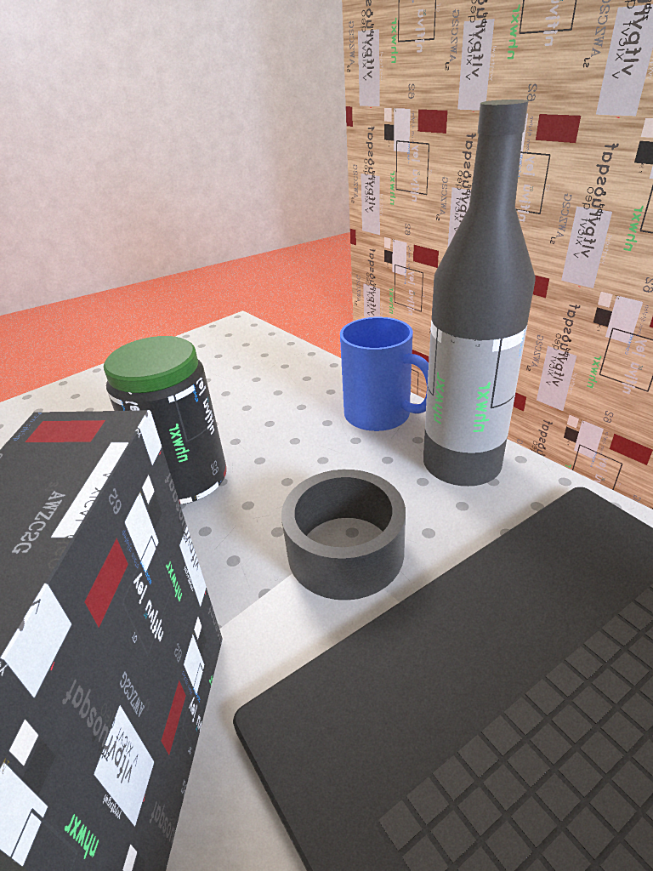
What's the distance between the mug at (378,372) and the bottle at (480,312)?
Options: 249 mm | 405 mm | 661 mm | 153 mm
153 mm
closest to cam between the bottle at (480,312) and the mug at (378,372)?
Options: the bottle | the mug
the bottle
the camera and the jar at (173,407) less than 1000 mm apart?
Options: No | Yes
Yes
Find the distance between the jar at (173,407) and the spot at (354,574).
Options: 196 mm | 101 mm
196 mm
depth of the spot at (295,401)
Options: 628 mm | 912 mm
628 mm
